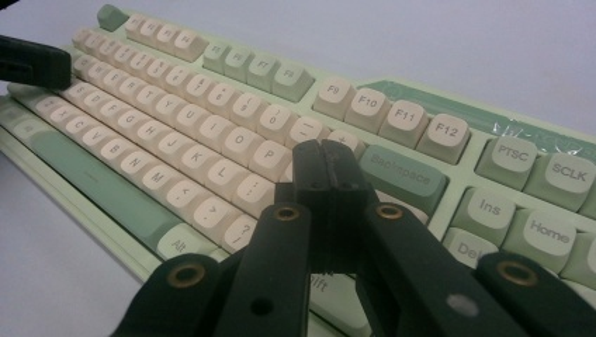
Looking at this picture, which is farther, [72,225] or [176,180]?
[72,225]

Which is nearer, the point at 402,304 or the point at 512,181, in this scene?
the point at 402,304

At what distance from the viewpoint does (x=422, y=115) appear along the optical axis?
0.449 feet

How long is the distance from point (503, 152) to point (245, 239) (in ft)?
0.362

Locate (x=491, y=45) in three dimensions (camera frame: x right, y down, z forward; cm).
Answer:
(13.6, -8.6, 21.3)

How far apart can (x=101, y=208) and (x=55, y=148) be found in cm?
5.5

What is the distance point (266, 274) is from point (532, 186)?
117mm

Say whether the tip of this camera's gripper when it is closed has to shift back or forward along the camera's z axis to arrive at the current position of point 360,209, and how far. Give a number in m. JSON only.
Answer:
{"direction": "back", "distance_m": 0.035}

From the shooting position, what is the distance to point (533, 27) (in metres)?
0.217

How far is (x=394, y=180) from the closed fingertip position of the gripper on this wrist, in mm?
34

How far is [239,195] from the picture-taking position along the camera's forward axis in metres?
0.138

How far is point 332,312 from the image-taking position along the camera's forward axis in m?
0.107

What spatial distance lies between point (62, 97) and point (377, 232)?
0.235 metres

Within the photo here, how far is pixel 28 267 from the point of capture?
0.167 meters

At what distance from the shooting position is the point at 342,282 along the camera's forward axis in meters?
0.112

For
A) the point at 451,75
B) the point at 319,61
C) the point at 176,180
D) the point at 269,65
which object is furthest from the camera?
the point at 319,61

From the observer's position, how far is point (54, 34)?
1.030 feet

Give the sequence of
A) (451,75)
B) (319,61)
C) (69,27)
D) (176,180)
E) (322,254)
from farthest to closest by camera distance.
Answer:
(69,27) > (319,61) > (451,75) > (176,180) > (322,254)

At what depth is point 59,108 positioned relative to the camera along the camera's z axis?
0.633 ft

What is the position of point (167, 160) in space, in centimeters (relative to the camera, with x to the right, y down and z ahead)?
(-6.9, -0.4, 16.2)

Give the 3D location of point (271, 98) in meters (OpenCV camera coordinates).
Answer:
(-0.014, -0.039, 0.172)

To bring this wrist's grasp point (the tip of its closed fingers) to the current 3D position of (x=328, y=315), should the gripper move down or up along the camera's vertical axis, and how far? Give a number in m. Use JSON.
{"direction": "down", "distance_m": 0.046}

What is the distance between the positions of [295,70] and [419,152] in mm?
78

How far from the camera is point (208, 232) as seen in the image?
13.3 centimetres

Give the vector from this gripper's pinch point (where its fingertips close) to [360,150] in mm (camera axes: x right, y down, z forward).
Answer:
(20, -14, 27)

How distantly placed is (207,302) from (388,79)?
0.487 ft
